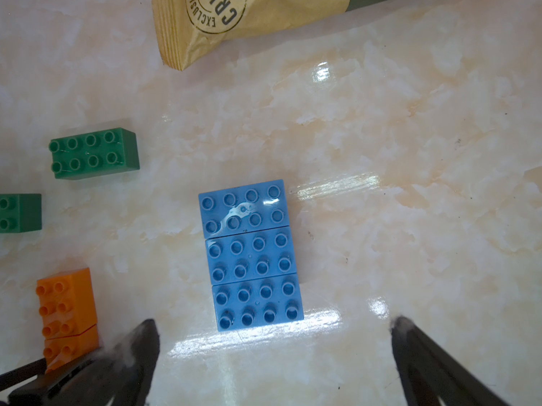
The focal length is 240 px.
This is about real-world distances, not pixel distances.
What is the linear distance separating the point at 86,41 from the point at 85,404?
27.8 cm

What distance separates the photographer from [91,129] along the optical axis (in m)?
0.224

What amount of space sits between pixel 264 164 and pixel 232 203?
56 millimetres

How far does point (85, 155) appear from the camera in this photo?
20.3 centimetres

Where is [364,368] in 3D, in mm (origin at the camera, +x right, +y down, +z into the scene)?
(80, 133, 211)

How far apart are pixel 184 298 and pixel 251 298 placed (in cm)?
7.8

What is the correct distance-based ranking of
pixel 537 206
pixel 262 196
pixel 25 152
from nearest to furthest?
pixel 262 196 < pixel 537 206 < pixel 25 152

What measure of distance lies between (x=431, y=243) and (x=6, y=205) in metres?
0.364

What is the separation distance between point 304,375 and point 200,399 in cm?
9.5

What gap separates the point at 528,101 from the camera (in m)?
0.201

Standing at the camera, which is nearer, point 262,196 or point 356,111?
point 262,196

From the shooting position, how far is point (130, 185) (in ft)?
0.729

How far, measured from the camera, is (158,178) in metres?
0.221

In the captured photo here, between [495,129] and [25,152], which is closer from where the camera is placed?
[495,129]

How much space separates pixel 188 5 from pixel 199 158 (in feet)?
0.345

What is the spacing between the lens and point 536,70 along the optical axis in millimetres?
201

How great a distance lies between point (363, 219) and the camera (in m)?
0.209

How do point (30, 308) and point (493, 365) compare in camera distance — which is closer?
point (493, 365)

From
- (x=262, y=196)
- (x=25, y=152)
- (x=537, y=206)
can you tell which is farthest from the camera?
(x=25, y=152)

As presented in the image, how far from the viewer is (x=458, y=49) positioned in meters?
0.204

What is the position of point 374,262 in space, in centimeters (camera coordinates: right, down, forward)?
(8.9, 4.7, 20.9)

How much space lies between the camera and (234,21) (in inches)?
6.65

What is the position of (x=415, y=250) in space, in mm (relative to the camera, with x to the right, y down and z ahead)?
(123, 38, 207)
